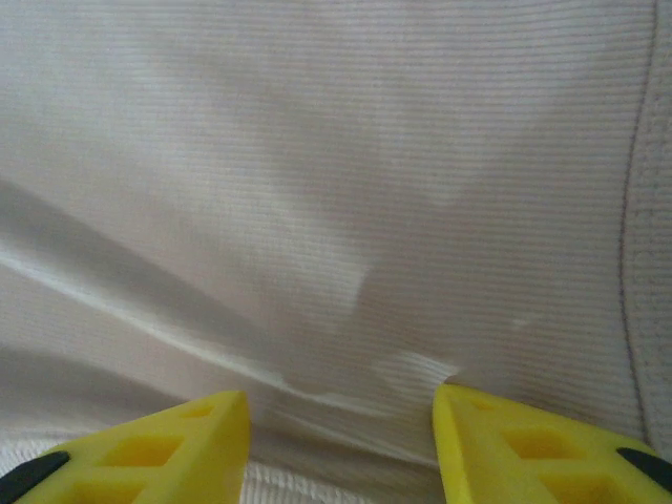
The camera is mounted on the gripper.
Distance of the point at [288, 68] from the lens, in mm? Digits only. 97
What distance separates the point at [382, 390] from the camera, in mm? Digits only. 100
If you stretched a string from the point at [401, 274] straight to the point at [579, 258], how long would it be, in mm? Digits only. 39
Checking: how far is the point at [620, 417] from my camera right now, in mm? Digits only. 90
